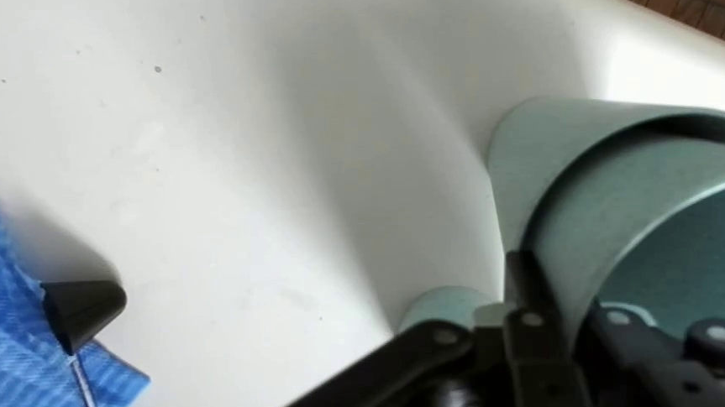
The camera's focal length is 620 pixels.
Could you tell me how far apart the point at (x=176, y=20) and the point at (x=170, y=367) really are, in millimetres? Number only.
169
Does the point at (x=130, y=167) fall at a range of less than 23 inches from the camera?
yes
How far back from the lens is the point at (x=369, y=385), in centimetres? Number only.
10.4
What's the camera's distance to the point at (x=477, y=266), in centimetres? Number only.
30.3
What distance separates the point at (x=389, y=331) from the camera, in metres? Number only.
0.315
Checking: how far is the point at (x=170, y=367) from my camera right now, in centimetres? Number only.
32.1
